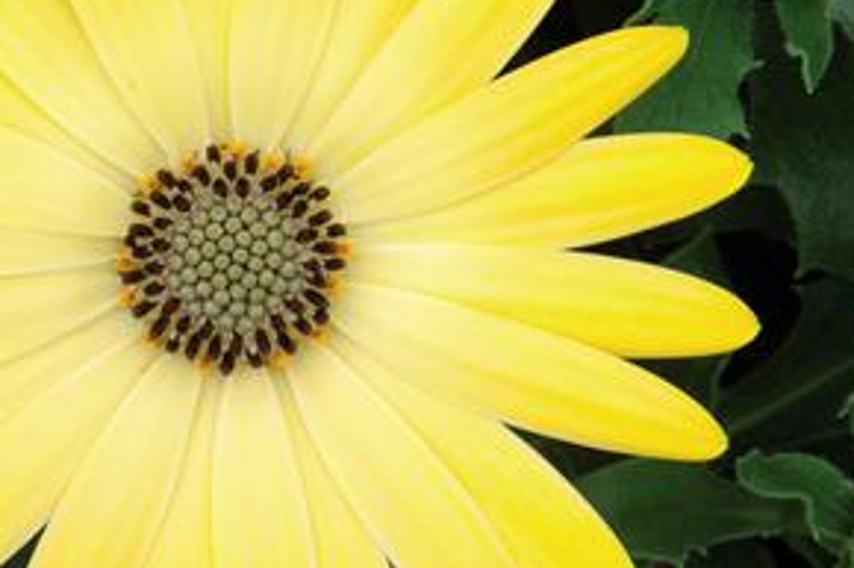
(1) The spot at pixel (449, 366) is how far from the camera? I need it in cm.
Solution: ~20.1 centimetres
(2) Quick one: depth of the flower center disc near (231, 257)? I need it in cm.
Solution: ~21.4 centimetres
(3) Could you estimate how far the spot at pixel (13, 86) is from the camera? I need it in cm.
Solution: ~19.8 centimetres
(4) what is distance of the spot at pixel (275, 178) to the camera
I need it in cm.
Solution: ~21.0 centimetres
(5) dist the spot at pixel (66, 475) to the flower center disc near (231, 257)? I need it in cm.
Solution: ~2.1 centimetres
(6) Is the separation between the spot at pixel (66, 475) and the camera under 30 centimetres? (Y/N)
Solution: Y
